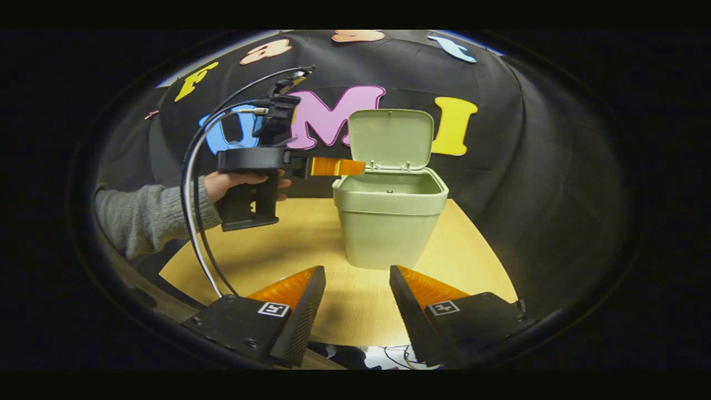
(1) Quick one: the surface at (x=484, y=177) nearer the lens than the surface at (x=333, y=294)?
Solution: no
(2) Quick one: the surface at (x=271, y=318) nearer the lens than the wooden table at (x=278, y=249)?
Solution: yes
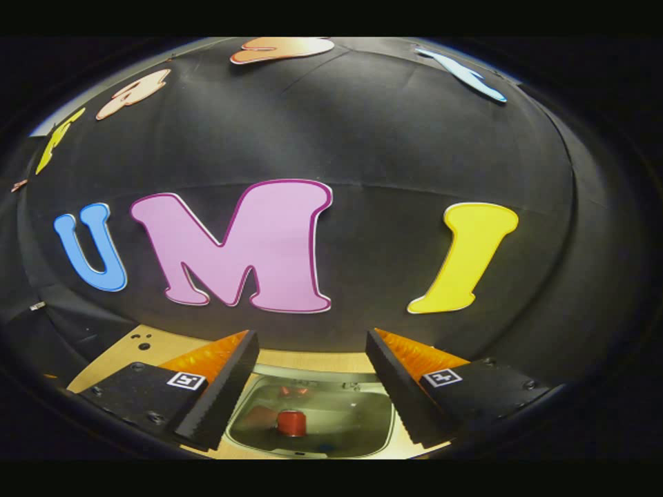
(3) Quick one: the surface at (x=333, y=327) nearer the lens than the surface at (x=400, y=266)?
Solution: no
(4) Quick one: the surface at (x=160, y=348) nearer the lens than the surface at (x=261, y=303)?
Solution: no
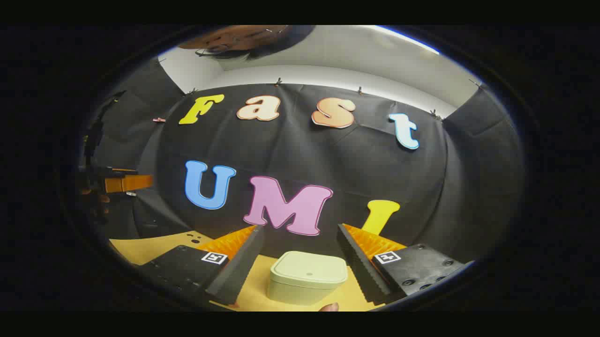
(5) Quick one: the surface at (x=346, y=156) nearer the lens than the bin at (x=307, y=276)?
Solution: no
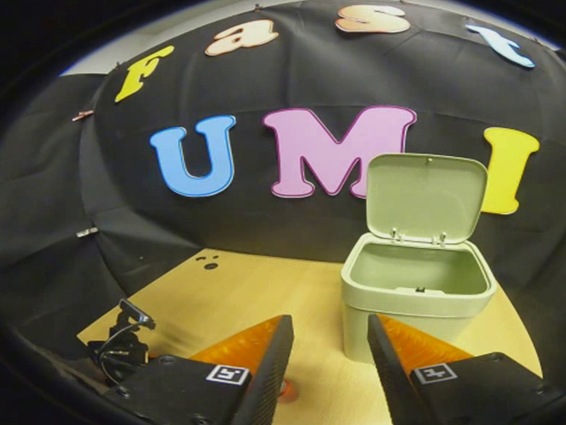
(6) Quick one: the bin at (x=415, y=297) nearer the lens than the surface at (x=435, y=167)?
Solution: yes
